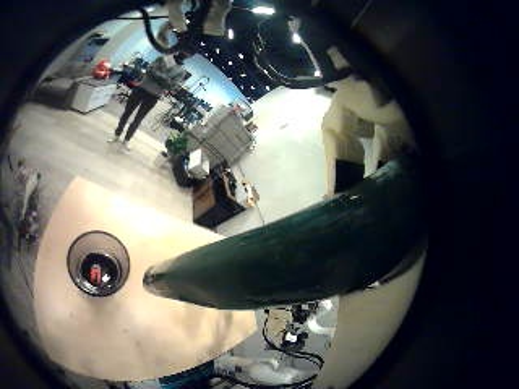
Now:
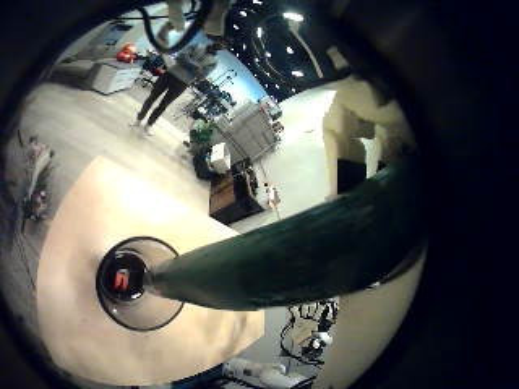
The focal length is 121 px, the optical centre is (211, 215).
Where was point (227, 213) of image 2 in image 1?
[211, 215]
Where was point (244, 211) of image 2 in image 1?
[226, 212]
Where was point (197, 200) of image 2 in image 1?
[180, 208]
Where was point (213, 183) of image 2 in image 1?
[194, 190]
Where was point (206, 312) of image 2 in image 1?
[186, 311]
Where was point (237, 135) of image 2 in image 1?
[212, 139]
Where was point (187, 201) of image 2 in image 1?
[169, 210]
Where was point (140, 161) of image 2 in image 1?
[120, 175]
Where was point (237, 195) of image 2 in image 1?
[217, 197]
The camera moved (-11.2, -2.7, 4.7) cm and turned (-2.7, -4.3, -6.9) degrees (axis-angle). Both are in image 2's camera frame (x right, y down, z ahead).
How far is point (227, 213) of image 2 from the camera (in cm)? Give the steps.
Same point in image 1: (211, 215)
Lens distortion: small
Corrected for the turn = (211, 215) rotated by (2.7, 4.3, 6.9) degrees = (220, 210)
Parallax in x = 220 − 227 = -7 px, too small to triangulate
Depth by eye ≈ 174.0 cm
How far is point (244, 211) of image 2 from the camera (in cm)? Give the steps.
Same point in image 1: (226, 212)
Lens distortion: small
Corrected for the turn = (226, 212) rotated by (2.7, 4.3, 6.9) degrees = (236, 209)
Parallax in x = 236 − 244 = -8 px, too small to triangulate
Depth by eye ≈ 169.5 cm
